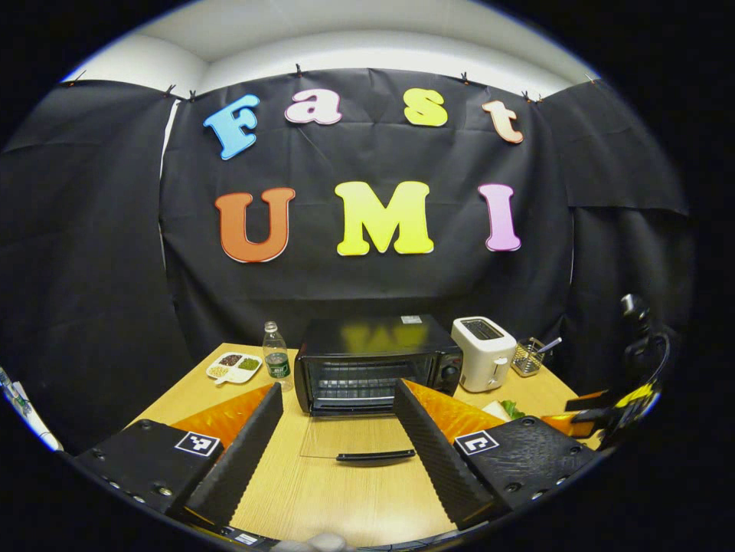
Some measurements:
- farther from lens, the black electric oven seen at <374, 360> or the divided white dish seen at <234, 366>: the divided white dish
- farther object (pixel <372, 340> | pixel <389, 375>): pixel <389, 375>
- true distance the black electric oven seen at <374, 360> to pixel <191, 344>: 0.858 metres
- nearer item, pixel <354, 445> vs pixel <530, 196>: pixel <354, 445>
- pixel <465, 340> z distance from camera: 0.544 metres
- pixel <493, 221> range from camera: 0.810 metres
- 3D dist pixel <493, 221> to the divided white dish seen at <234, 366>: 1.028 metres
